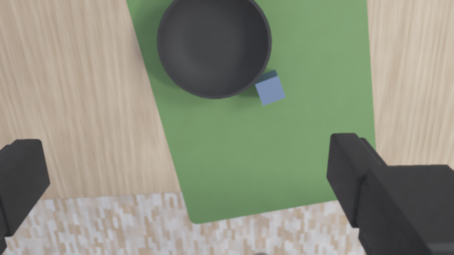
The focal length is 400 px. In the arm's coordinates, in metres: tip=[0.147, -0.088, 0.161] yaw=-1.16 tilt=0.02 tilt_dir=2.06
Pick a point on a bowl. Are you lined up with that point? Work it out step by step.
Bowl: pixel (214, 45)
Going straight down, the gripper lands at: (210, 28)
Gap right in the picture: about 0.003 m
Gap up in the picture: about -0.016 m
Picture right, in the arm's axes = (cos(yaw), sin(yaw)) = (cos(-1.16), sin(-1.16)) = (0.399, -0.917)
Picture up, in the arm's axes = (-sin(yaw), cos(yaw)) = (0.917, 0.399)
Move = gap right * picture right + gap up * picture up = 0.003 * (0.399, -0.917) + (-0.016) * (0.917, 0.399) = (-0.013, -0.009) m
Target = tip + move = (0.147, -0.088) + (-0.013, -0.009) = (0.134, -0.097) m
Length of the move = sqrt((-0.013)^2 + (-0.009)^2) = 0.016 m
Lined up (within 0.02 m)? 0.016 < 0.02, so yes
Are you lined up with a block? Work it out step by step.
Block: pixel (269, 88)
Going straight down, the gripper lands at: (210, 28)
Gap right in the picture: about 0.054 m
Gap up in the picture: about -0.053 m
Picture right, in the arm's axes = (cos(yaw), sin(yaw)) = (cos(-1.16), sin(-1.16)) = (0.399, -0.917)
Picture up, in the arm's axes = (-sin(yaw), cos(yaw)) = (0.917, 0.399)
Move = gap right * picture right + gap up * picture up = 0.054 * (0.399, -0.917) + (-0.053) * (0.917, 0.399) = (-0.027, -0.071) m
Target = tip + move = (0.147, -0.088) + (-0.027, -0.071) = (0.120, -0.159) m
Length of the move = sqrt((-0.027)^2 + (-0.071)^2) = 0.076 m
Lined up (within 0.02 m)? 0.076 >= 0.02, so no
